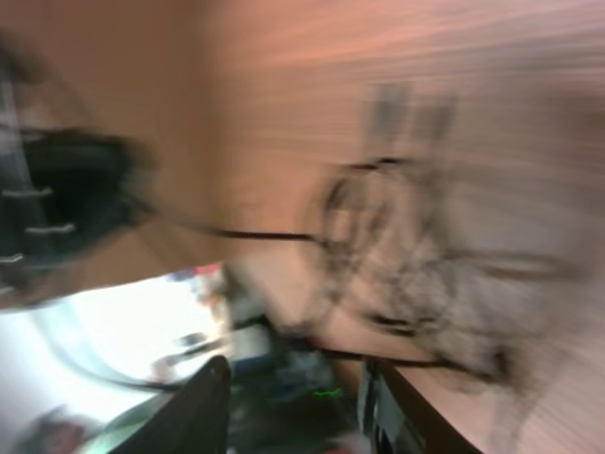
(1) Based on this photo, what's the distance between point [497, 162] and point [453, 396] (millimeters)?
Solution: 191
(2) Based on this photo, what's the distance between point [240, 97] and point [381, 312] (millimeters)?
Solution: 432
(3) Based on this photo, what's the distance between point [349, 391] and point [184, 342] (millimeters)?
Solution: 2238
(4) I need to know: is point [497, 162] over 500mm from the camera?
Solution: no
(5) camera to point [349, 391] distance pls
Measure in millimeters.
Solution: 481
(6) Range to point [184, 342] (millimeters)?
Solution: 2513
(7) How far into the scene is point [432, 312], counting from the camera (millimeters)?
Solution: 318
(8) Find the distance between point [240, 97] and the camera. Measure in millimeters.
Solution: 659
